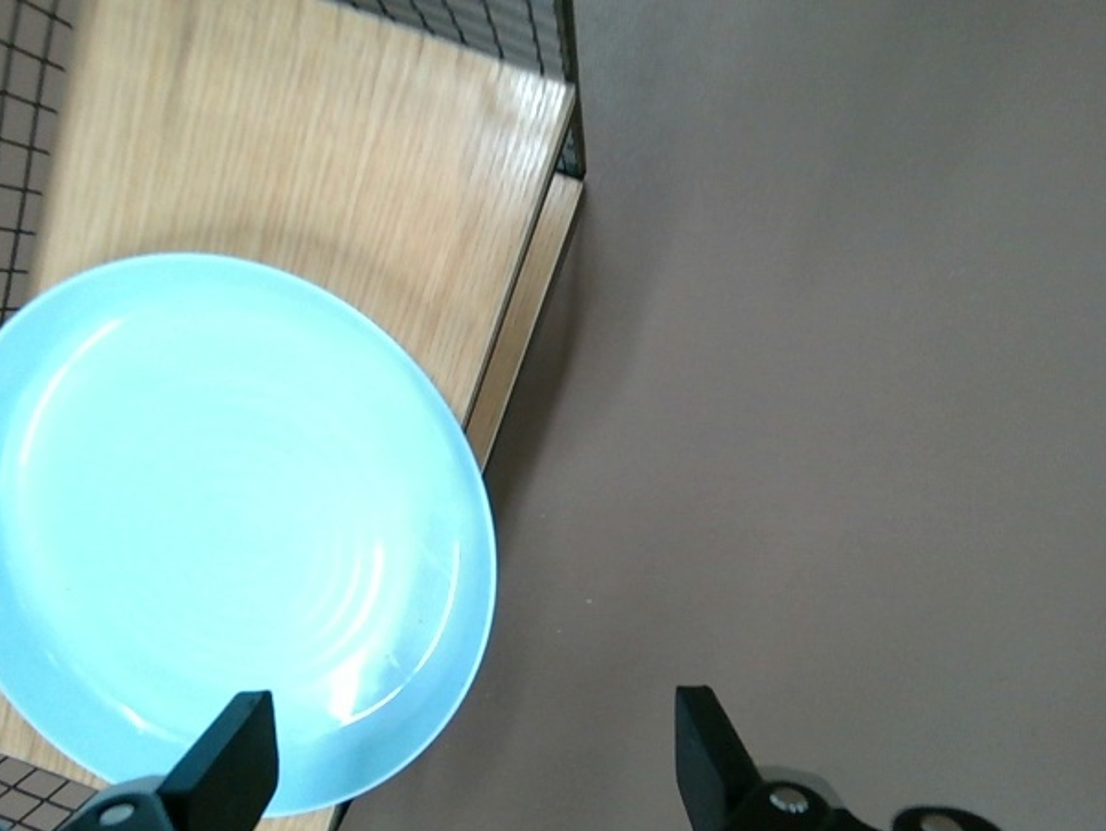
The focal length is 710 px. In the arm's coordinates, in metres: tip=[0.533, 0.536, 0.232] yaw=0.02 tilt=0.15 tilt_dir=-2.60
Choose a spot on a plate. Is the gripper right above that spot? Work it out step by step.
Plate: at (210, 491)
Spot straight below the gripper: (554, 473)
Gap right in the image ≈ -0.096 m
Gap up in the image ≈ 0.032 m, after correcting for the viewing angle (in raw pixels, the point is below the landing spot)
Image right, in the arm's axes = (cos(yaw), sin(yaw)) = (cos(0.02), sin(0.02)) = (1.000, 0.020)
Image up, in the arm's axes = (-sin(yaw), cos(yaw)) = (-0.020, 1.000)
Move = gap right × image right + gap up × image up = -0.096 × (1.000, 0.020) + 0.032 × (-0.020, 1.000) = (-0.097, 0.030) m
Goal = tip + move = (0.533, 0.536) + (-0.097, 0.030) = (0.436, 0.566) m
Length of the move = √((-0.097)² + 0.030²) = 0.102 m
Lined up (within 0.02 m)? 0.102 ≥ 0.02, so no
